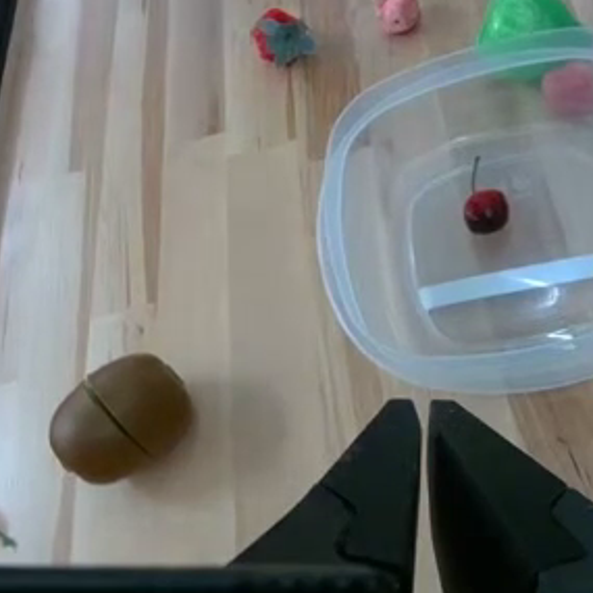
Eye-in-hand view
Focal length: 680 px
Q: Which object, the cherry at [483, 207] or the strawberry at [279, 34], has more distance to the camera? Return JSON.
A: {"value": "strawberry"}
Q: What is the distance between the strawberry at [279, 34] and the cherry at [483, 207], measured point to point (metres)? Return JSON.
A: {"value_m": 0.188}
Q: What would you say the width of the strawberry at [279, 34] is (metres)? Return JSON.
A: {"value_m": 0.034}
